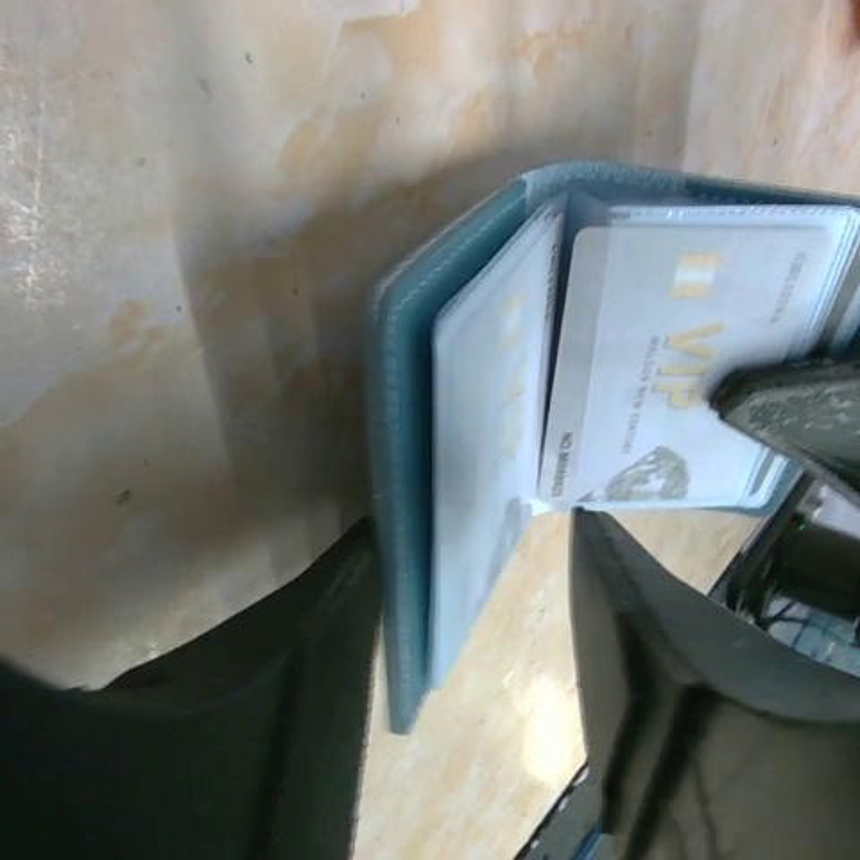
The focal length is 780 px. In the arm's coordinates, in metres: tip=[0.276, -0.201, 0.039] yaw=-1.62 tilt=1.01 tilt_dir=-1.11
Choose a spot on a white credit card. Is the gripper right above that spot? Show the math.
White credit card: pixel (491, 335)
Going straight down, the gripper lands at: (467, 523)
Error right in the picture ≈ 0.006 m
Error up in the picture ≈ 0.036 m
Picture right, in the arm's axes = (cos(yaw), sin(yaw)) = (cos(-1.62), sin(-1.62)) = (-0.049, -0.999)
Picture up, in the arm's axes = (-sin(yaw), cos(yaw)) = (0.999, -0.049)
Move = error right × picture right + error up × picture up = 0.006 × (-0.049, -0.999) + 0.036 × (0.999, -0.049) = (0.036, -0.008) m
Target = tip + move = (0.276, -0.201) + (0.036, -0.008) = (0.312, -0.209) m
Distance to move = √(0.036² + (-0.008)²) = 0.037 m
Lined up (within 0.02 m)? 0.037 ≥ 0.02, so no
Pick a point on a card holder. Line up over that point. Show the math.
Card holder: pixel (427, 278)
Going straight down, the gripper lands at: (467, 523)
Error right in the picture ≈ -0.014 m
Error up in the picture ≈ 0.051 m
Picture right, in the arm's axes = (cos(yaw), sin(yaw)) = (cos(-1.62), sin(-1.62)) = (-0.049, -0.999)
Picture up, in the arm's axes = (-sin(yaw), cos(yaw)) = (0.999, -0.049)
Move = error right × picture right + error up × picture up = -0.014 × (-0.049, -0.999) + 0.051 × (0.999, -0.049) = (0.052, 0.011) m
Target = tip + move = (0.276, -0.201) + (0.052, 0.011) = (0.328, -0.190) m
Distance to move = √(0.052² + 0.011²) = 0.053 m
Lined up before moving (within 0.02 m)? 0.053 ≥ 0.02, so no
